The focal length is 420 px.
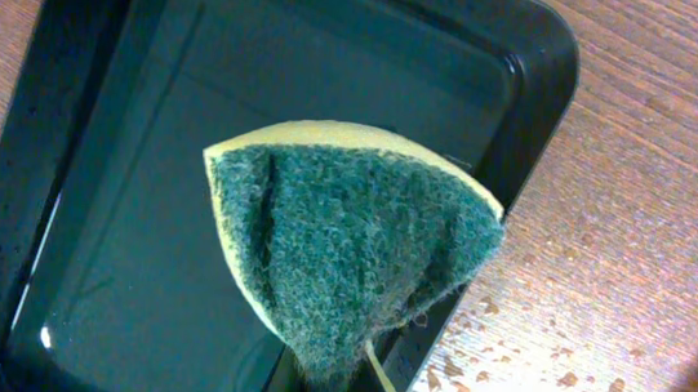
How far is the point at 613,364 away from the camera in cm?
20.0

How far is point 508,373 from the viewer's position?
0.20m

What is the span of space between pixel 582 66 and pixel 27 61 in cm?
22.6

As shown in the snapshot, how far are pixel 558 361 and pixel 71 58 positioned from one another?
10.08 inches

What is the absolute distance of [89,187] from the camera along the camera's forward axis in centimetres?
19.6

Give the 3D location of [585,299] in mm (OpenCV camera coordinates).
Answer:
(109, 48, 197)

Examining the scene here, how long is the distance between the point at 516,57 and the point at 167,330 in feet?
0.68

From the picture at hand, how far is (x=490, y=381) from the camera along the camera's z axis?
203 mm

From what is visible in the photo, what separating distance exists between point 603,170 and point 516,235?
0.05m

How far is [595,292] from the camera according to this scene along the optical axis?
0.20 metres

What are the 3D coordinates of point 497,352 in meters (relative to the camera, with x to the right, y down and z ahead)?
(0.070, 0.075, 0.201)

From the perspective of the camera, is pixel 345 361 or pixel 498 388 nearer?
pixel 345 361

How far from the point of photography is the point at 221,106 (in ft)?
0.63

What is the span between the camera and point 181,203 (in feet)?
0.65

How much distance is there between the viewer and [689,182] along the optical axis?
0.19 m

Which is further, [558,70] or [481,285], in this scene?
[481,285]

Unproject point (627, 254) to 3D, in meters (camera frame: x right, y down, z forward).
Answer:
(0.126, 0.027, 0.194)

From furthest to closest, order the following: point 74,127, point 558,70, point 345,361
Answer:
1. point 74,127
2. point 558,70
3. point 345,361

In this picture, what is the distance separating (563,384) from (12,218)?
0.27 meters

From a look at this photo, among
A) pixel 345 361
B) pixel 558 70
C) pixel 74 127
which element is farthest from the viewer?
pixel 74 127

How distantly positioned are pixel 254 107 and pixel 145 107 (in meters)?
0.05

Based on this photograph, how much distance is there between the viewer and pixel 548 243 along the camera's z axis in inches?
7.68
